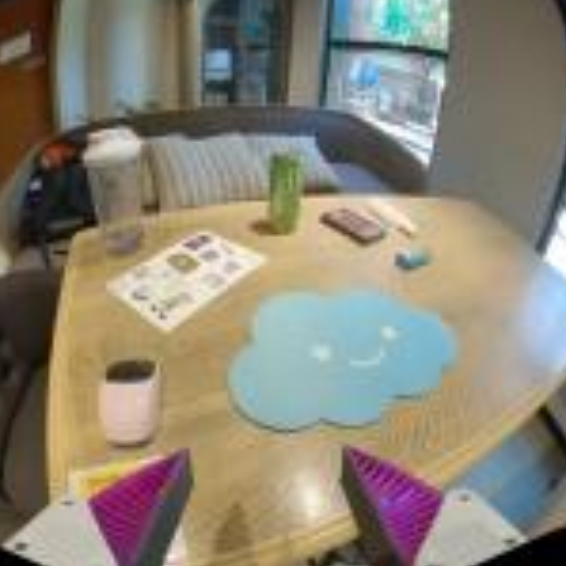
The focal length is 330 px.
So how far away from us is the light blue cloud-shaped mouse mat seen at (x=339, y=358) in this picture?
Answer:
About 38.1 centimeters from the camera.
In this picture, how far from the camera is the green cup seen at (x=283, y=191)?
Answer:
Estimated at 56.9 centimeters.
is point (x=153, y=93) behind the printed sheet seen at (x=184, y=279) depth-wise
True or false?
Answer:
true
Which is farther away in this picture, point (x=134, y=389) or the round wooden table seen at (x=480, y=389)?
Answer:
The round wooden table seen at (x=480, y=389), I'd say.
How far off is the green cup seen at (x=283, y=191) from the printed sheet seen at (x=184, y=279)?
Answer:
approx 23.1 centimeters
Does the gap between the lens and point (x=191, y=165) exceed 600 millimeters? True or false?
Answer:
true
